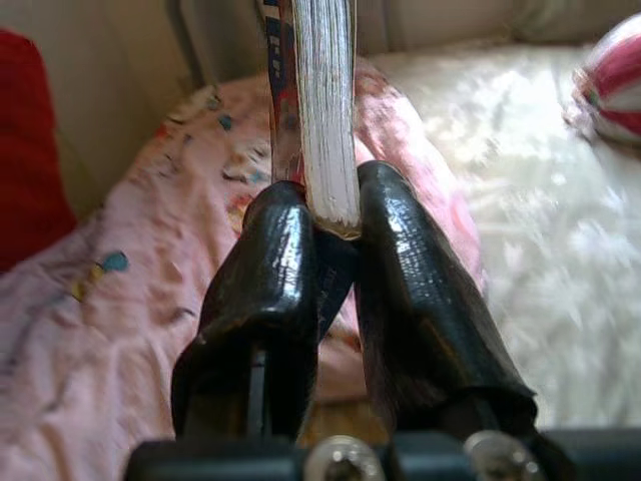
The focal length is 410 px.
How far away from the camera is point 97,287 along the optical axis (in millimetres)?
609

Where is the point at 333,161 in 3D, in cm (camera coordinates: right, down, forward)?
(0.3, -1.4, 7.5)

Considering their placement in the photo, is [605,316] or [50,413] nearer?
[50,413]

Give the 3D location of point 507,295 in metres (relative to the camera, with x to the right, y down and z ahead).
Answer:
(0.241, 0.074, 0.502)

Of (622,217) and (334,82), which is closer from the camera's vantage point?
(334,82)

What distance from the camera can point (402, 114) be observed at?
0.820 metres

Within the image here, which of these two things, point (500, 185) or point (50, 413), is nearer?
point (50, 413)

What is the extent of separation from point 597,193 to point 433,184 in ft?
0.818

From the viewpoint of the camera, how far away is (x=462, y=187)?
683 millimetres

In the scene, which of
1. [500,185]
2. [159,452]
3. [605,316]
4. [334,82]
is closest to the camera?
[159,452]

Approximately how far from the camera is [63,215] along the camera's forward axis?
2.591 ft

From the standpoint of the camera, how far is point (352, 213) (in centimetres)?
7.4

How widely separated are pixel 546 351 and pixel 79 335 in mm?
592

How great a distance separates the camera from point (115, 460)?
0.367 m

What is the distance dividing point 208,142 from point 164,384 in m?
0.654

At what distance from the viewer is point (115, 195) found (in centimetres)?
78.3

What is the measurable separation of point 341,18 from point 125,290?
0.608 m

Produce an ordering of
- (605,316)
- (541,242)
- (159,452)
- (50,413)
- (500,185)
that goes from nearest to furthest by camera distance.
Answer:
(159,452)
(50,413)
(605,316)
(541,242)
(500,185)

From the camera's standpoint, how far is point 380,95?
2.948ft

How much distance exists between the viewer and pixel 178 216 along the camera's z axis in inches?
28.83

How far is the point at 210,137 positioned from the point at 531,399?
972 mm

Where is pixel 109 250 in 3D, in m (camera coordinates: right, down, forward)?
(-0.341, 0.022, 0.659)

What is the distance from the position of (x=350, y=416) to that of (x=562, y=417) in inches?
8.14
